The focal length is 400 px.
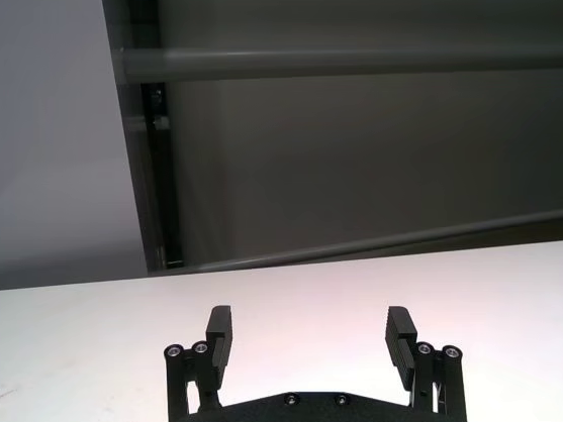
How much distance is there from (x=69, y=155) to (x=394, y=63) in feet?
1.680

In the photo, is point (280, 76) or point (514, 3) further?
point (514, 3)

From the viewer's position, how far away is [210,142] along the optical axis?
84.2cm

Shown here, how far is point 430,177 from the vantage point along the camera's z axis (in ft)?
3.292

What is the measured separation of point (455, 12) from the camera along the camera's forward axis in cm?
87.5

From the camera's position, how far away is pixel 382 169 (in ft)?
3.147

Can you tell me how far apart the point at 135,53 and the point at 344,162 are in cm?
52.4

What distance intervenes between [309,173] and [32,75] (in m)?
0.603

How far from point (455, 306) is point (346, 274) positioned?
116 millimetres

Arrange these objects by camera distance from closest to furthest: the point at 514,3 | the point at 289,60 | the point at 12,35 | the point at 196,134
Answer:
the point at 12,35
the point at 289,60
the point at 196,134
the point at 514,3

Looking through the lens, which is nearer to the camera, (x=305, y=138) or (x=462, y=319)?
(x=462, y=319)

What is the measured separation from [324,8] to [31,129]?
61.7 cm

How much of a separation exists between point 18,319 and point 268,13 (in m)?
0.680

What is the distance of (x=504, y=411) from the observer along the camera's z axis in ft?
0.848

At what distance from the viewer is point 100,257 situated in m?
0.490

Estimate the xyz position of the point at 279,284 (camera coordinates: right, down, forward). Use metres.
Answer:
(-0.002, 0.078, 0.423)

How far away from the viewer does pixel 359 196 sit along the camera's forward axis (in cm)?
97.0

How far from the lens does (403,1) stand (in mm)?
838

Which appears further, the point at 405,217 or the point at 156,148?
the point at 405,217

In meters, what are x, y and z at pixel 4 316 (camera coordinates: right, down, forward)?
(-0.265, 0.101, 0.381)

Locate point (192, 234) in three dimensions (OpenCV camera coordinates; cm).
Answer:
(-20.3, 5.4, 91.3)

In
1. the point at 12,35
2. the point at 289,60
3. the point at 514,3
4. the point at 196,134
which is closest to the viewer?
the point at 12,35

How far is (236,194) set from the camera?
0.890 meters
